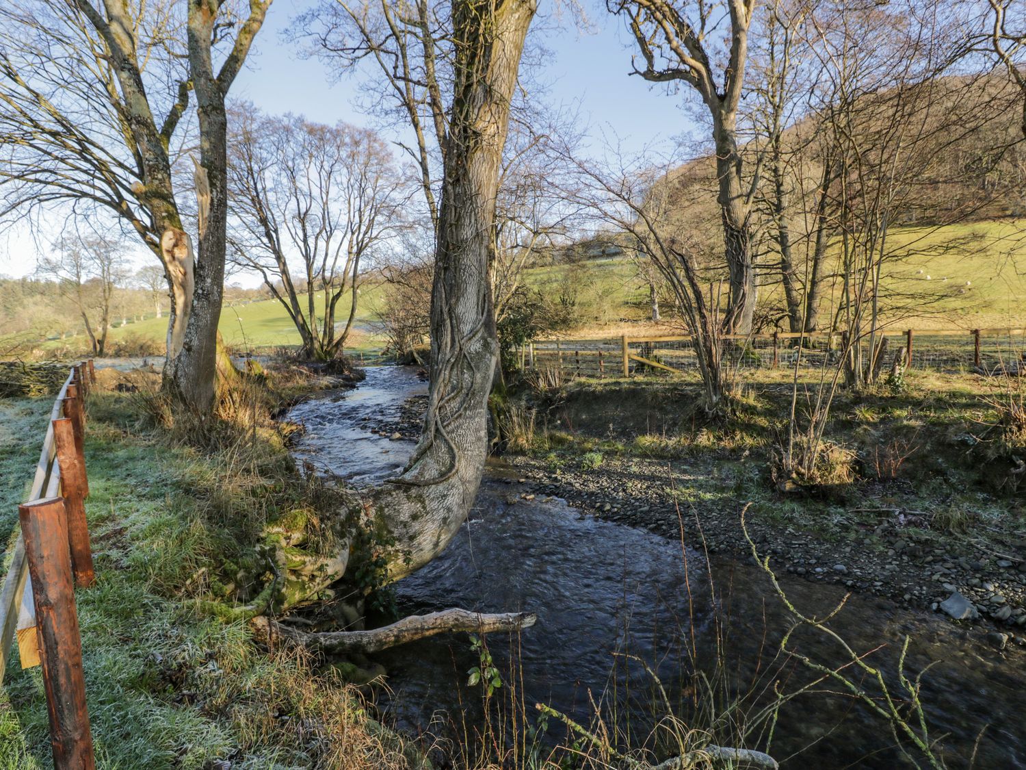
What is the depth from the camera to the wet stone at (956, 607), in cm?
456.6
